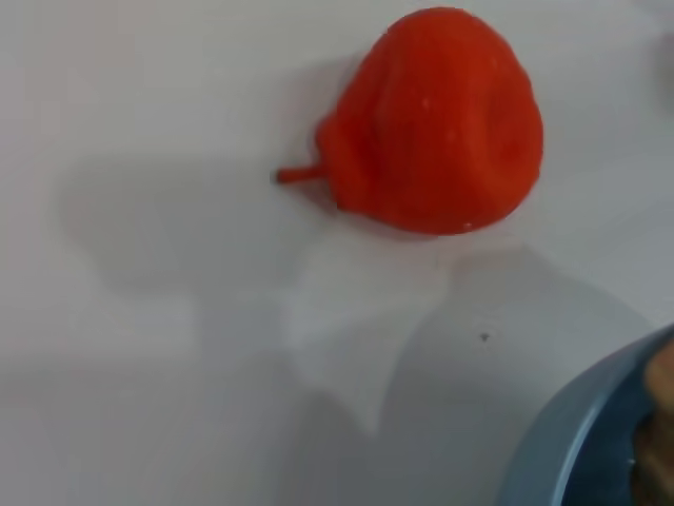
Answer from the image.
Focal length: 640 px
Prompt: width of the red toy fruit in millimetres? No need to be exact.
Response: approximately 80 mm

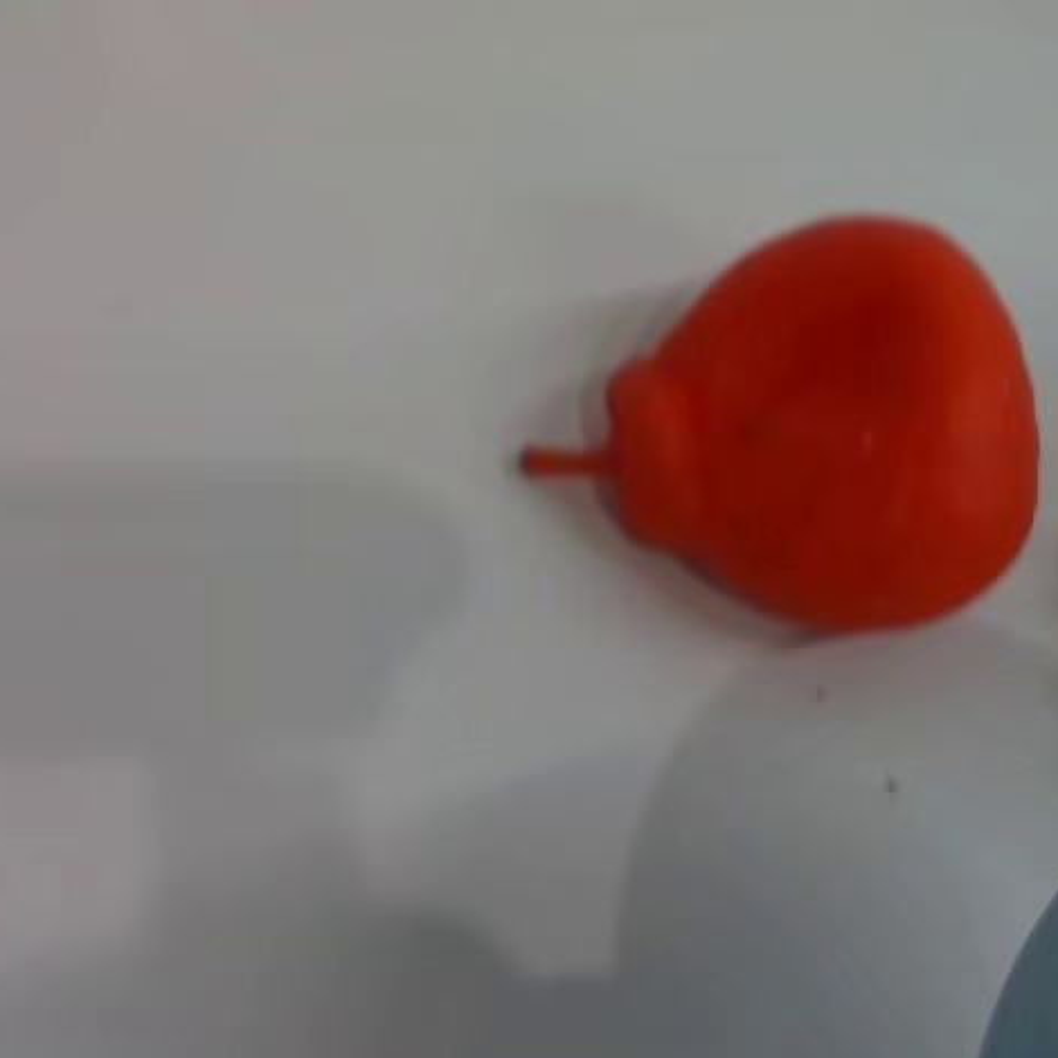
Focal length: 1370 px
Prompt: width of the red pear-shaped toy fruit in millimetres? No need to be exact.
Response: approximately 79 mm

